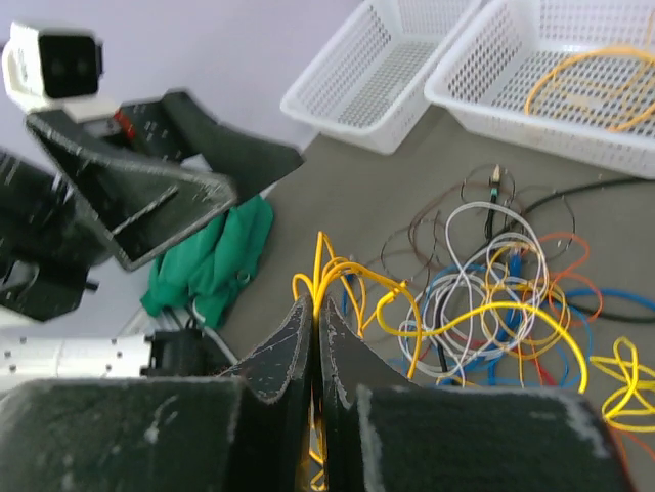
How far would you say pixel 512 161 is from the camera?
579 mm

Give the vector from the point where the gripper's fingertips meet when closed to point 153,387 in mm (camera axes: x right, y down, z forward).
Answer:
(-11, -8, -115)

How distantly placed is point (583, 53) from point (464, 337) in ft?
1.566

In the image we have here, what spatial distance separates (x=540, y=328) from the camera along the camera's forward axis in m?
0.453

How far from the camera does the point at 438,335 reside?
19.67 inches

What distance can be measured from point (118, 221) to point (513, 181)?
513 mm

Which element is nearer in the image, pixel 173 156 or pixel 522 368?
pixel 173 156

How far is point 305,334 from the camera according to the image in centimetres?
10.3

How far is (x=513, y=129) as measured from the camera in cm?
54.0

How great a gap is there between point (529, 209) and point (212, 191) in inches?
17.93

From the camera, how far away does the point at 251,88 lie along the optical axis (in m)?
0.786

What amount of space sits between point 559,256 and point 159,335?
0.524 meters

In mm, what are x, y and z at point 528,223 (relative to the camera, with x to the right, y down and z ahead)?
(264, -33, 523)

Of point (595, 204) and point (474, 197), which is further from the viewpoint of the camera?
point (474, 197)

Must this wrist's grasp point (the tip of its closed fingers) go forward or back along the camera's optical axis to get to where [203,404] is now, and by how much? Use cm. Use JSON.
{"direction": "back", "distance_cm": 11.6}

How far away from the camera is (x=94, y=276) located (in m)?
0.751

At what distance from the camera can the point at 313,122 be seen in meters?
0.690

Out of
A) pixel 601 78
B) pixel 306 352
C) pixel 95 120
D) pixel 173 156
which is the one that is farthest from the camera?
pixel 601 78

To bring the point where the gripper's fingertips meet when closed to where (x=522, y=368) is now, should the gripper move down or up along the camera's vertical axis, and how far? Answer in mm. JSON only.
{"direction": "down", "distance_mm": 112}

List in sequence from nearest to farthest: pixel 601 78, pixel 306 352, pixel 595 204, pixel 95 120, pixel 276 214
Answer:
pixel 306 352 → pixel 95 120 → pixel 595 204 → pixel 601 78 → pixel 276 214

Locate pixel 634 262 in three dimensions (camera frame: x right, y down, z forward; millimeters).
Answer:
(343, 15, 443)

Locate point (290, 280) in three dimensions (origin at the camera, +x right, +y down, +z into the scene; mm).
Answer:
(-63, 52, 678)

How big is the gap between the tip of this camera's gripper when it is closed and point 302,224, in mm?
584

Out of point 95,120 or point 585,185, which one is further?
point 585,185

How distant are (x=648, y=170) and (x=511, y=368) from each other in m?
0.278

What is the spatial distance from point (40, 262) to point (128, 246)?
11.8 centimetres

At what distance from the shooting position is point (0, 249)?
0.900ft
